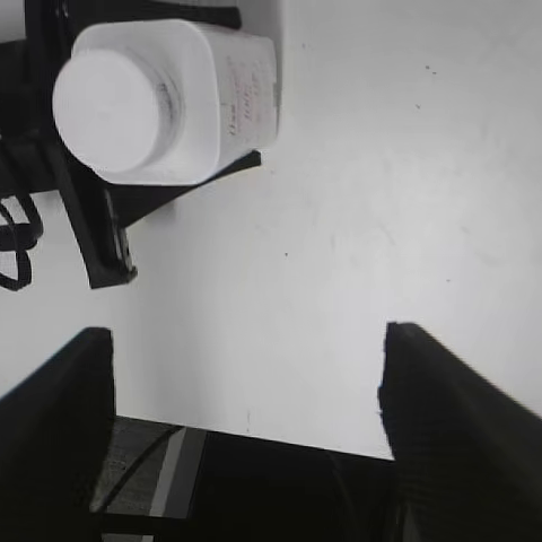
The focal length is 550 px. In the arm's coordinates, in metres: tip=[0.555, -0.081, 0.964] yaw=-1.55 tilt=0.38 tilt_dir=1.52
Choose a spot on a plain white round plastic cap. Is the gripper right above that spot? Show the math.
Plain white round plastic cap: at (107, 107)
Spot straight below the gripper: (376, 166)
Error right in the picture ≈ -0.070 m
Error up in the picture ≈ 0.043 m
Picture right, in the arm's axes = (cos(yaw), sin(yaw)) = (cos(-1.55), sin(-1.55)) = (0.021, -1.000)
Picture up, in the arm's axes = (-sin(yaw), cos(yaw)) = (1.000, 0.021)
Move = error right · picture right + error up · picture up = -0.070 · (0.021, -1.000) + 0.043 · (1.000, 0.021) = (0.042, 0.071) m
New position = tip + move = (0.555, -0.081) + (0.042, 0.071) = (0.597, -0.010) m
Distance to move = √(0.042² + 0.071²) = 0.082 m
Lined up (within 0.02 m)? 0.082 ≥ 0.02, so no
